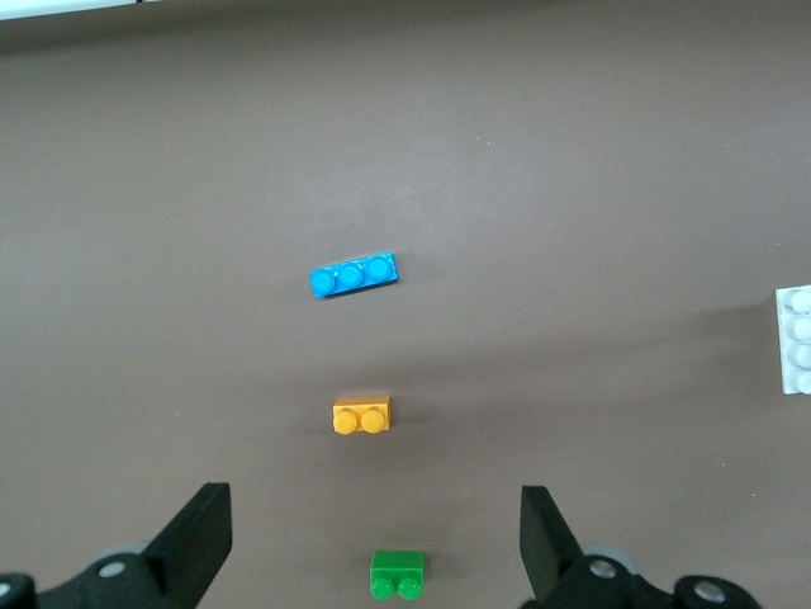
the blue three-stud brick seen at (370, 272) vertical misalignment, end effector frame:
up by 2.8in
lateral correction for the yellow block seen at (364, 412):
left by 1.7in
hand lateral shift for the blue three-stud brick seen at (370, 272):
left by 1.3in
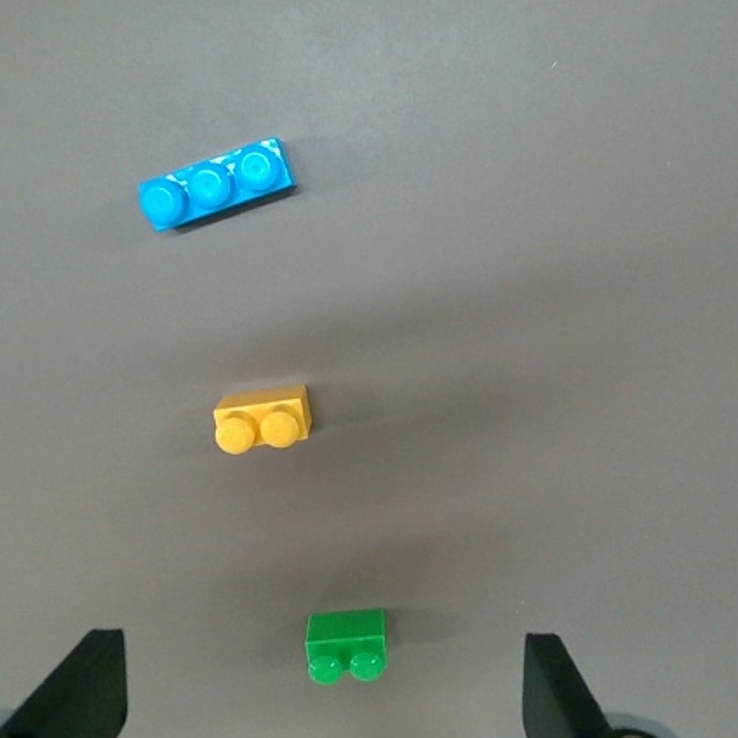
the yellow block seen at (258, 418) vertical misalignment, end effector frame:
up by 0.7in
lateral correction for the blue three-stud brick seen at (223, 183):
left by 3.2in
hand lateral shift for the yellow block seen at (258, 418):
left by 2.7in
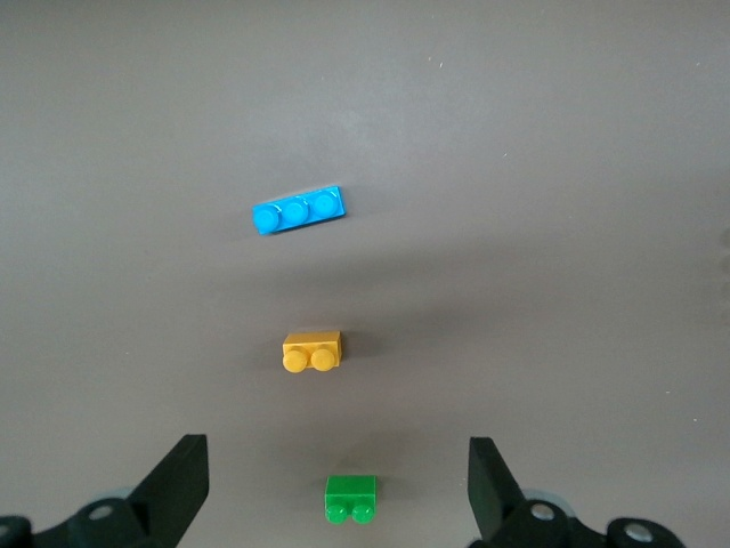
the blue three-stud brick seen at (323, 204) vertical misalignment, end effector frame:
up by 4.4in
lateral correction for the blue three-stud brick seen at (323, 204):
left by 1.5in
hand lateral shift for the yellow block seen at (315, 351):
left by 2.0in
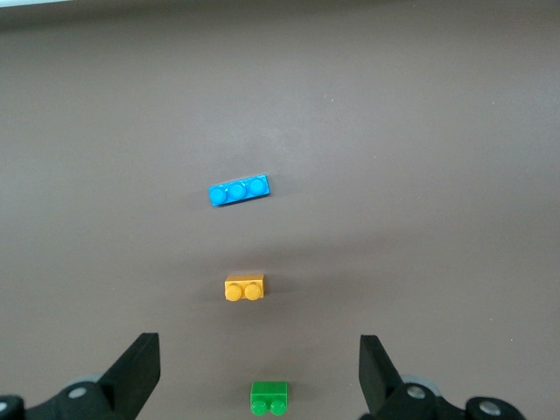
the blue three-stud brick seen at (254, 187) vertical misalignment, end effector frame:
up by 2.8in
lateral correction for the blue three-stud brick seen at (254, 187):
left by 1.4in
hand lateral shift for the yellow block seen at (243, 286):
left by 2.1in
